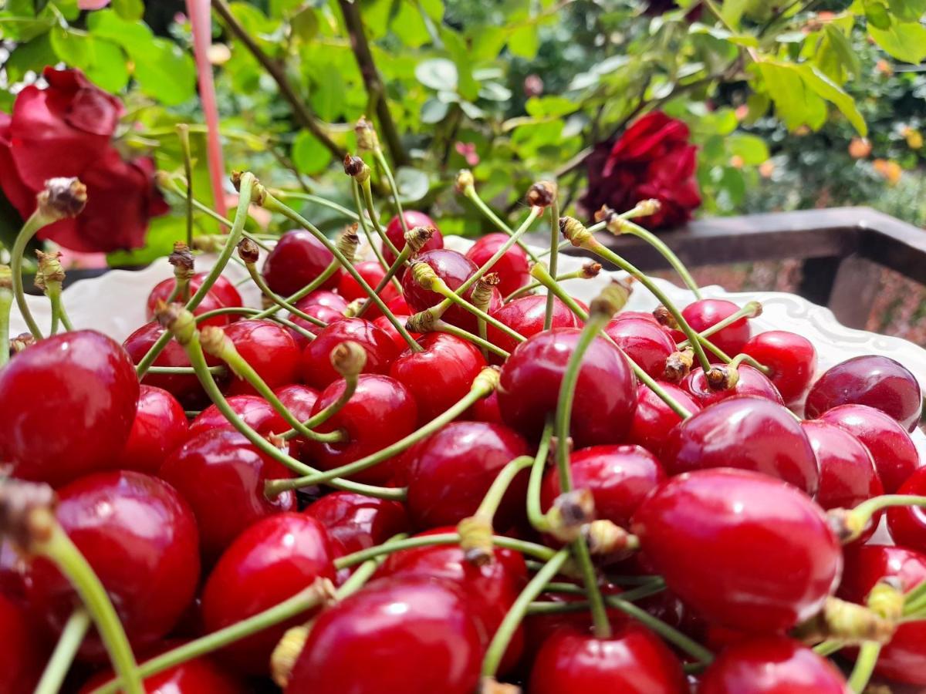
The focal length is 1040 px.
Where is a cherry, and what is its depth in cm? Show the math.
Pixel: (740, 547)
Endpoints: (640, 506), (834, 587)
Size in pixels = √((834 − 640)² + (587 − 506)²) = 210 px
Actual size ≈ 2.4 cm
Distance = focal length × actual size / size in pixels = 1040 × 2.4 / 210 = 11.9 cm
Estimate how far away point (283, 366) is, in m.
0.17
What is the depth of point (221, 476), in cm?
13.5
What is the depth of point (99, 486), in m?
0.12
